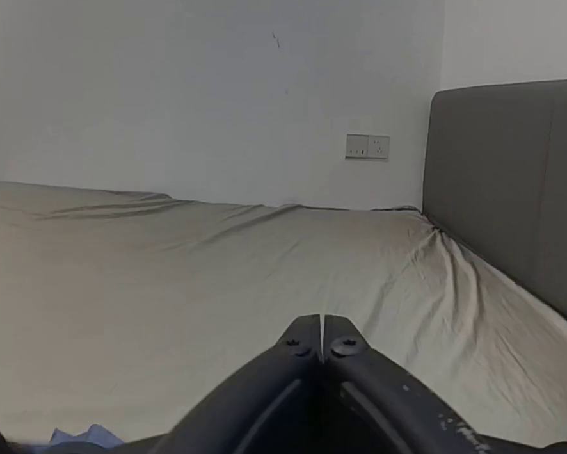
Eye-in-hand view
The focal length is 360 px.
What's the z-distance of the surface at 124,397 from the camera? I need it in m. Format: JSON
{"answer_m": 0.45}
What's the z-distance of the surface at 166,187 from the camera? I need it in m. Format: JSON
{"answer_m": 1.44}
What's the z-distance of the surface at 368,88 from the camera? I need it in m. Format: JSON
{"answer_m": 1.31}
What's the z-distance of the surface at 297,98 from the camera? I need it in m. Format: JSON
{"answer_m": 1.33}
